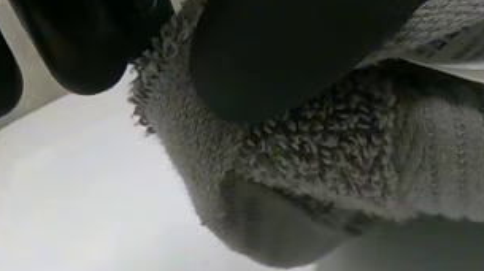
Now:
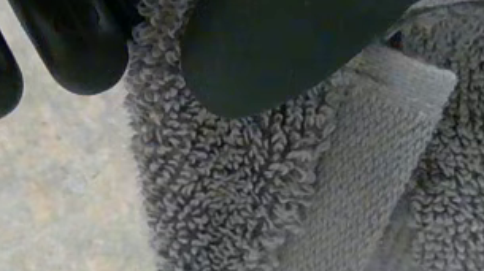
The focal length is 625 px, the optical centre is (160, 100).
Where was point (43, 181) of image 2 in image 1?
out of view
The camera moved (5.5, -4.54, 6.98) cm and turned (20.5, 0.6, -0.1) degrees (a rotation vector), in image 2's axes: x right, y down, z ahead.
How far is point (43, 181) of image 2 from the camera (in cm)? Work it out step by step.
In image 1: out of view, so can't triangulate
Depth ≈ 63.1 cm
